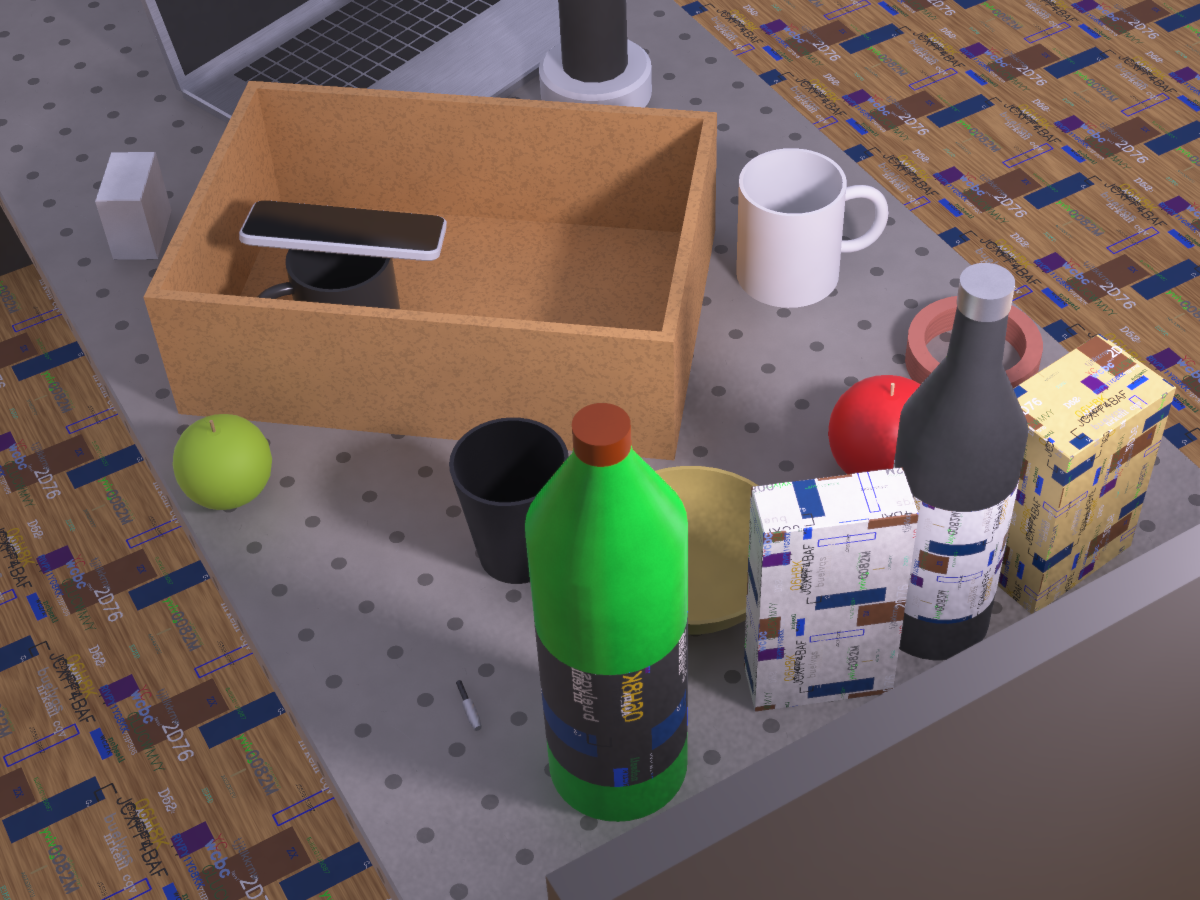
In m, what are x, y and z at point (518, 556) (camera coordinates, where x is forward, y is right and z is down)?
(1.206, -0.055, 0.072)

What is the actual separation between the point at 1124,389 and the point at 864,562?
8.36 inches

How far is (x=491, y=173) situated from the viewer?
1.46 meters

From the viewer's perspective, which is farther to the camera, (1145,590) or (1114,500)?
(1114,500)

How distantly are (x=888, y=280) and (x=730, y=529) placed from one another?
0.30 m

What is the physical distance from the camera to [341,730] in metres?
1.16

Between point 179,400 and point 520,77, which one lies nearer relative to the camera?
point 179,400

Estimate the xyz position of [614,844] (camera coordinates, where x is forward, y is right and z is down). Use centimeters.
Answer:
(62.5, 0.5, 13.8)

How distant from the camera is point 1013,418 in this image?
104.1 cm

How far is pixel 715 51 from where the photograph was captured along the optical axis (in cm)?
165.3

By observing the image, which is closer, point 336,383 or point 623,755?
point 623,755

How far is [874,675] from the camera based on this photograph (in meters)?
1.14

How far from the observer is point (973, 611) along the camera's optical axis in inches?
45.14

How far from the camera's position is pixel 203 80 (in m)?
1.63

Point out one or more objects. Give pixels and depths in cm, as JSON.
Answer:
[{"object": "box", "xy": [133, 205], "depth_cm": 143.8}, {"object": "mug", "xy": [799, 242], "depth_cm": 136.5}]

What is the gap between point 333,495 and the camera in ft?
4.25

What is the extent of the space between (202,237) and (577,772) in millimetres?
531

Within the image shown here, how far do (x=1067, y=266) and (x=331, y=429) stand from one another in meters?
1.38
